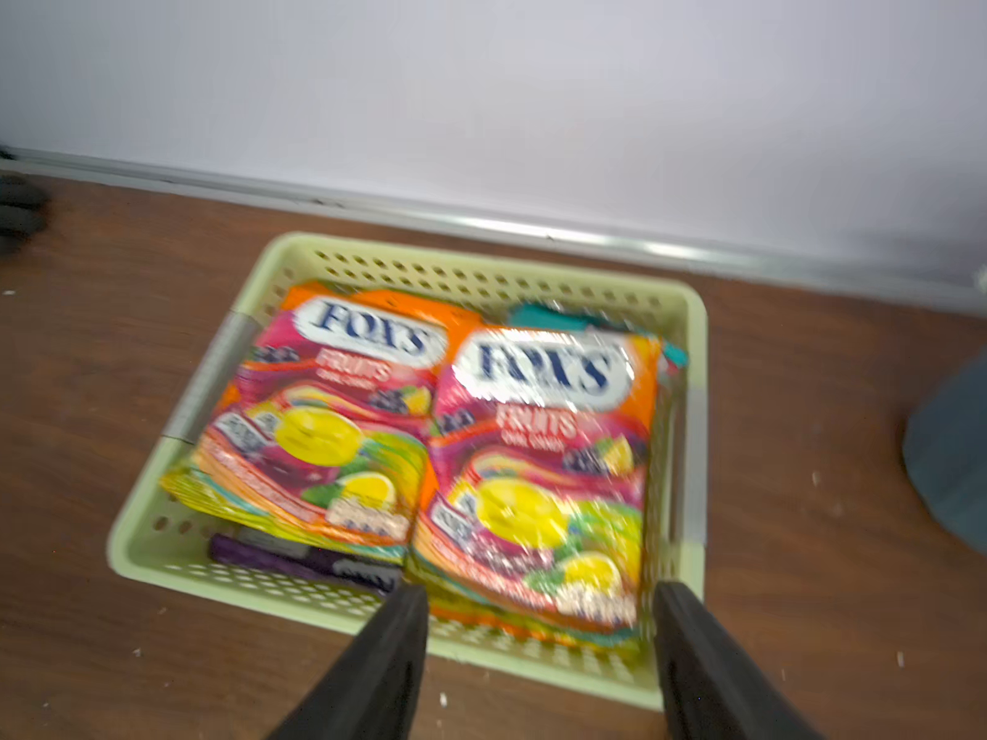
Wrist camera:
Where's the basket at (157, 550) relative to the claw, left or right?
My answer: left.

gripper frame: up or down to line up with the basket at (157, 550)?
The gripper should go down.

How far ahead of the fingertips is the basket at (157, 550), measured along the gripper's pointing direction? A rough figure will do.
Still 10 cm.

